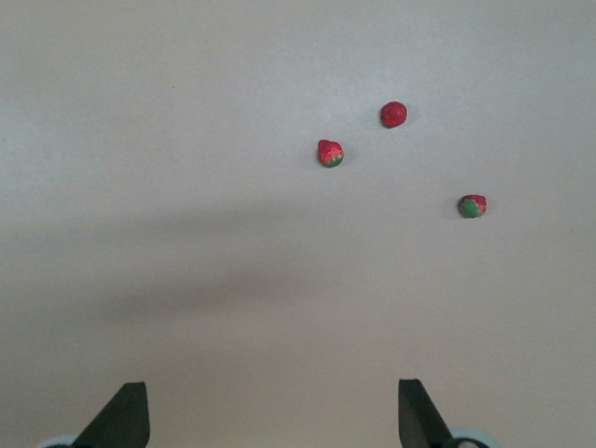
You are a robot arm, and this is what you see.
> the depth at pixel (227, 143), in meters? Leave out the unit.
0.572
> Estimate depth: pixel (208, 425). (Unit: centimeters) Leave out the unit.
64.9
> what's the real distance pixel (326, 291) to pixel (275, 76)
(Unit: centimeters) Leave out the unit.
30.1
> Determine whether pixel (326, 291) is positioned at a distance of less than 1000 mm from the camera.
yes
